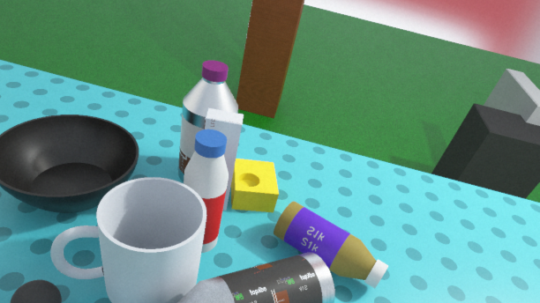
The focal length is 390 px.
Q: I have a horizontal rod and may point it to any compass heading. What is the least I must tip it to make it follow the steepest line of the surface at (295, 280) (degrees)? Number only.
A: 15
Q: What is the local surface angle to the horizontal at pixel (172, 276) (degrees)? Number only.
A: 90
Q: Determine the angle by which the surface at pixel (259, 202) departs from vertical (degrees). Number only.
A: 0
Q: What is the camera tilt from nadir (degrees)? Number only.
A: 56
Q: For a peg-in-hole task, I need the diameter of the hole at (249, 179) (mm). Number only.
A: 28
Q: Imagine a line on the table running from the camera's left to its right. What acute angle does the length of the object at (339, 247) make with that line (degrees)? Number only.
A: 33
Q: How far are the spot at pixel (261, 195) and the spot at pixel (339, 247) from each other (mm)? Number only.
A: 122
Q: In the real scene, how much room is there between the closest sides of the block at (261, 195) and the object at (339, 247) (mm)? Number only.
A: 25
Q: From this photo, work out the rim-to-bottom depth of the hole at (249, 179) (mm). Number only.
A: 12
